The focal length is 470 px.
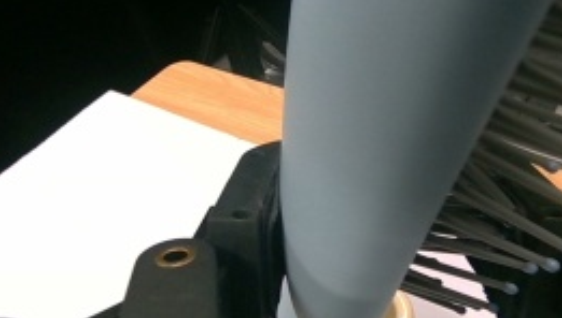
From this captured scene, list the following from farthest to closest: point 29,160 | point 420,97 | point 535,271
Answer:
1. point 29,160
2. point 535,271
3. point 420,97

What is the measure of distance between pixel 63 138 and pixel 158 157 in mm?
123

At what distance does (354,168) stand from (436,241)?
0.032 meters

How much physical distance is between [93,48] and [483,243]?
132.6cm

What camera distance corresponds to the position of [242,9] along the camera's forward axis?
1564 millimetres

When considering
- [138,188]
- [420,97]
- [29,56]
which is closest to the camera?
[420,97]

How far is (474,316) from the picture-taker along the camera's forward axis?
286 millimetres

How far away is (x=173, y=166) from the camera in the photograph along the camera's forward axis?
451mm

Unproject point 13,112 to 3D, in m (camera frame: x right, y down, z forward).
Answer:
(-0.598, -0.104, 1.139)

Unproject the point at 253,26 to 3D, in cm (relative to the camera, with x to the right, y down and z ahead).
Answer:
(-9.0, -44.9, 162.0)

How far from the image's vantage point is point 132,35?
135.6 centimetres

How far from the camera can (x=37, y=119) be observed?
3.921ft

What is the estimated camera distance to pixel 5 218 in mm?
450

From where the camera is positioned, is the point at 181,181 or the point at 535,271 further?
the point at 181,181

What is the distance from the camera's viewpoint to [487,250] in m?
0.079

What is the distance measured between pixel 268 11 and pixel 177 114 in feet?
3.979

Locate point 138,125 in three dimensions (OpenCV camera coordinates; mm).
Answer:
(-145, -34, 507)

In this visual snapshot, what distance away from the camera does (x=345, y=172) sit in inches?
2.47

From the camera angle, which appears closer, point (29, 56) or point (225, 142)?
point (225, 142)

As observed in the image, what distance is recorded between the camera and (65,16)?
1.177 m

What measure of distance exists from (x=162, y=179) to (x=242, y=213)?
1.231 ft

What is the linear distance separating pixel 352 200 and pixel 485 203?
0.089 ft

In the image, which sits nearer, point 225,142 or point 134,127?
point 225,142
